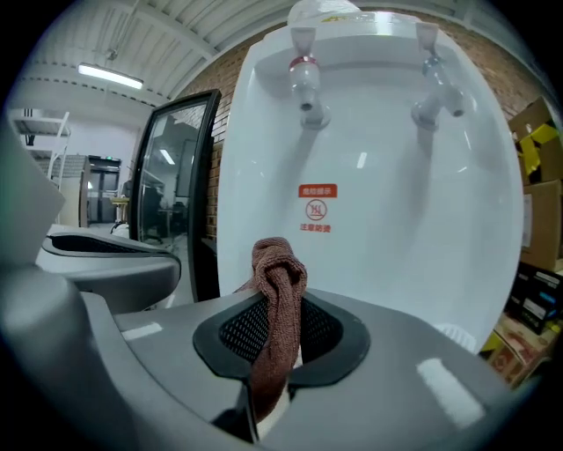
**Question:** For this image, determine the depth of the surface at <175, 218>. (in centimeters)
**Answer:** 39.9 centimeters.

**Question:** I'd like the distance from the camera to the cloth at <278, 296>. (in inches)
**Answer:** 3.2 inches.

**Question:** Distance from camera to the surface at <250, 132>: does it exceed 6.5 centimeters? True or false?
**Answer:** True.

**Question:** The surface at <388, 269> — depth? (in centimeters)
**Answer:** 8.8 centimeters.

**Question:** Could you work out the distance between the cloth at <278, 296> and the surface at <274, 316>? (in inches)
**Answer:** 0.6 inches.

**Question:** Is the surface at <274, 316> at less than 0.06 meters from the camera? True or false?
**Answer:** False.

